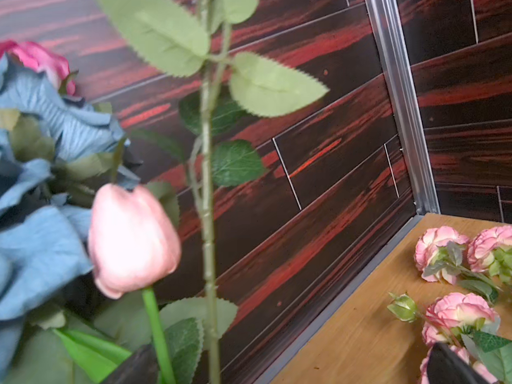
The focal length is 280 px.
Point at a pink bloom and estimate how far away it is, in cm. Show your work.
Location: (134, 241)
Edges: (107, 184), (147, 286)
Size in the image = √((147 − 107)² + (286 − 184)²) = 110 px
Real size ≈ 4.2 cm
Distance from the camera = focal length × real size / size in the image = 280 × 4.2 / 110 = 10.7 cm
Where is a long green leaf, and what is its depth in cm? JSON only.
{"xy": [159, 29], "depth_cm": 11.7}
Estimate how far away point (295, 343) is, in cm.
40.9
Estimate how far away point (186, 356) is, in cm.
14.0
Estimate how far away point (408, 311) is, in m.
0.311
